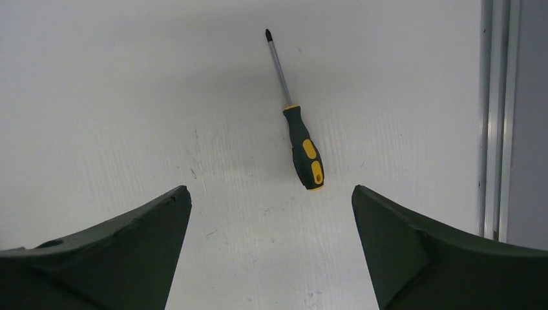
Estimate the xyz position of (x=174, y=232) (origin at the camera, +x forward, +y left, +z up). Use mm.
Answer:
(125, 45, -34)

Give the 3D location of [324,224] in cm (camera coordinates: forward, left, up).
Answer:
(29.8, -5.4, -7.2)

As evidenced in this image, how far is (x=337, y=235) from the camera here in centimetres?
30.1

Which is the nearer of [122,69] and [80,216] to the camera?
[122,69]

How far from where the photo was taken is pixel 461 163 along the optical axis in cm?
28.3

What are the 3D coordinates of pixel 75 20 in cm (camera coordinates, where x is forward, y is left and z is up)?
(26.1, 18.8, 13.0)

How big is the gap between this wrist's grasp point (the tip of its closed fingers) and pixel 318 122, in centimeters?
14.5

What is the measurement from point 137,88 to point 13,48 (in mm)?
124

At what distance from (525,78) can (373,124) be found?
6.90 inches

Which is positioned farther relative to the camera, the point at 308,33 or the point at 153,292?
the point at 308,33

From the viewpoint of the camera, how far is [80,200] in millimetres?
297

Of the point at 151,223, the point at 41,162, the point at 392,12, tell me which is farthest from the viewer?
the point at 41,162

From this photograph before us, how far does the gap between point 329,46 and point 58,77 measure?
0.874 feet

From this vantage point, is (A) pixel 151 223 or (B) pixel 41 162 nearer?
(A) pixel 151 223

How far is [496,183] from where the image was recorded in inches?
12.29

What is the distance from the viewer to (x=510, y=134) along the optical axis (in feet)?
1.01

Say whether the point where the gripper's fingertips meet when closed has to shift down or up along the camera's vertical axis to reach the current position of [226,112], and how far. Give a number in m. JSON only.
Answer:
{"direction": "up", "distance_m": 0.063}

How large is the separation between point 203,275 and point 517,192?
37.1 cm

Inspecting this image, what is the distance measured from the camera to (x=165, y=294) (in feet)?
0.38

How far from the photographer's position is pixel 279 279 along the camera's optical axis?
1.025ft

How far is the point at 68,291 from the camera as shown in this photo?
0.203 feet

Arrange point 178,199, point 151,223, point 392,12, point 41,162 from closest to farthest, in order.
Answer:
point 151,223
point 178,199
point 392,12
point 41,162

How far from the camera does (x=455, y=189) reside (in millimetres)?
289

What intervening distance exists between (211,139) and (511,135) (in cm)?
33.0

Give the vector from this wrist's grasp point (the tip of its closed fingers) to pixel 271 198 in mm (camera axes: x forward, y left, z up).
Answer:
(144, 2, -25)

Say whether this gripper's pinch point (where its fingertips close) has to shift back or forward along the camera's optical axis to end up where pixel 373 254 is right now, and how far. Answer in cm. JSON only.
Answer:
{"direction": "back", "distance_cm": 2.9}

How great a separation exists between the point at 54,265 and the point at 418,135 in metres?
0.29
